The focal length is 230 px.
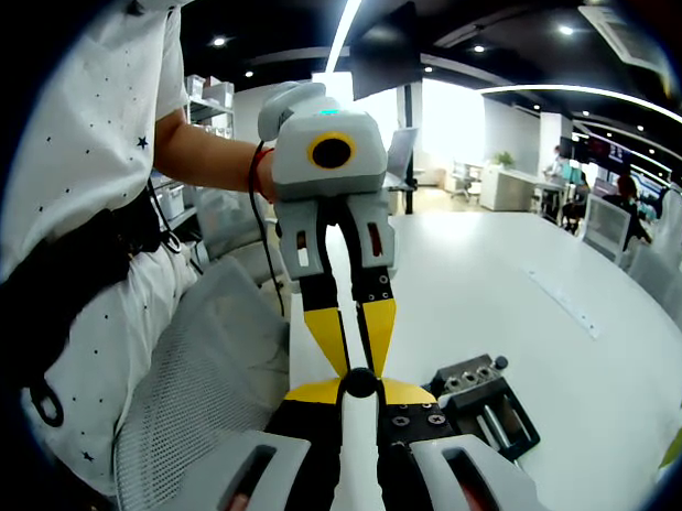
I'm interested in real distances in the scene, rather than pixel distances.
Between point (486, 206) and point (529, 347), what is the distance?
3864mm

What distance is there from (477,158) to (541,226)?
14.877 ft

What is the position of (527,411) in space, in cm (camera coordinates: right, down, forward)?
(25.1, 21.0, 18.7)

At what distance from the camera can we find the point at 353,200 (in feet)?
0.550

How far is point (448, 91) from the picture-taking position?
3.724m

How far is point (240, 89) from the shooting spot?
3574 millimetres

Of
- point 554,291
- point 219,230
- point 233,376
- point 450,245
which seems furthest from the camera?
point 219,230

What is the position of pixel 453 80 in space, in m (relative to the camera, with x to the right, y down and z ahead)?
(2.339, -3.853, 3.585)

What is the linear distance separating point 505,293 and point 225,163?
564 millimetres

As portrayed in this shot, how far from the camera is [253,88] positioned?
142.10 inches

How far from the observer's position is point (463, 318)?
37.2cm

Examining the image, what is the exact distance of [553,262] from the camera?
50.7 centimetres

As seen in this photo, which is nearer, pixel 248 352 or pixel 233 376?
pixel 233 376

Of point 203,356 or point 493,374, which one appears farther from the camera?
point 203,356

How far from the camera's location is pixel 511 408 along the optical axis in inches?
7.35

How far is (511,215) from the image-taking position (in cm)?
89.3

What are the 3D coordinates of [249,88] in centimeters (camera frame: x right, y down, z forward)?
(-190.0, -340.1, 359.6)

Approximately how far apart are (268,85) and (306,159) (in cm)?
510.7

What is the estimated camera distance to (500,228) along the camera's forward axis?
74.5 centimetres

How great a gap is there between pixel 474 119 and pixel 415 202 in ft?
8.924

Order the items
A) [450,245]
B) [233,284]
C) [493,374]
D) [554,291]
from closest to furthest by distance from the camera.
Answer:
1. [493,374]
2. [233,284]
3. [554,291]
4. [450,245]

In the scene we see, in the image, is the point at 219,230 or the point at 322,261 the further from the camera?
the point at 219,230

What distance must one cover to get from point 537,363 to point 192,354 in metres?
0.507
